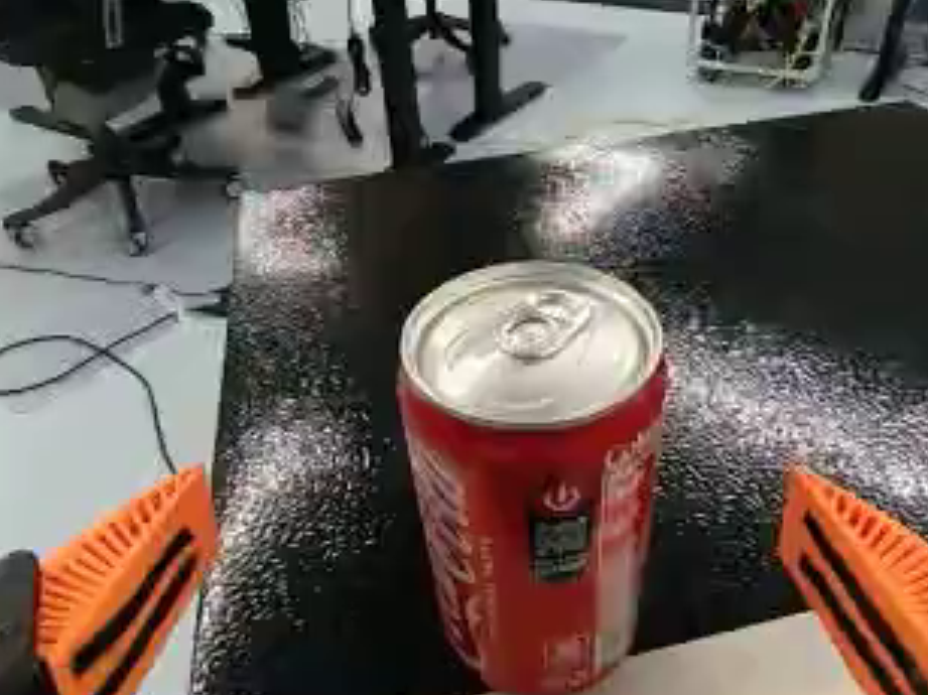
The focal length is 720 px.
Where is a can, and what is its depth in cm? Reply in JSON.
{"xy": [533, 388], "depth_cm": 14.1}
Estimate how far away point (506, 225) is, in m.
0.418
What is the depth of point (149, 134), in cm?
251.5
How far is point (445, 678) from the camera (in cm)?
21.1
